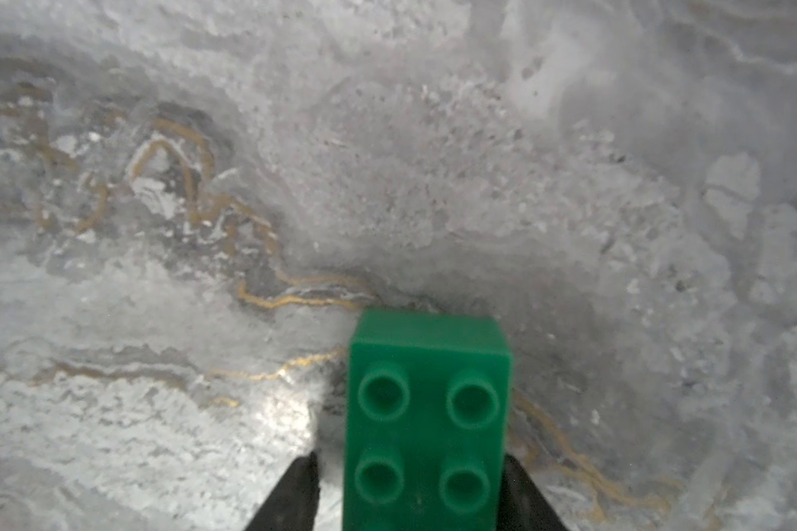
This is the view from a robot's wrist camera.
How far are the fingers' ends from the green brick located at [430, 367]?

1.4 in.

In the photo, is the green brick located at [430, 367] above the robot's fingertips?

Yes.

